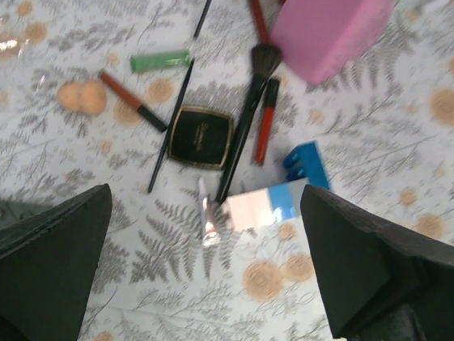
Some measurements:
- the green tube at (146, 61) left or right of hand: left
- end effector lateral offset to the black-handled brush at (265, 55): 2.6 inches right
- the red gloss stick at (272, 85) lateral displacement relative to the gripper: 2.9 inches right
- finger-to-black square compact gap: 9.2 inches
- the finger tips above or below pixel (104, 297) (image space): above
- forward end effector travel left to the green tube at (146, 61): 9.9 inches
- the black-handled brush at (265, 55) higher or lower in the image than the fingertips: higher
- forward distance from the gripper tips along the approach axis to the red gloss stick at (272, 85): 9.0 inches
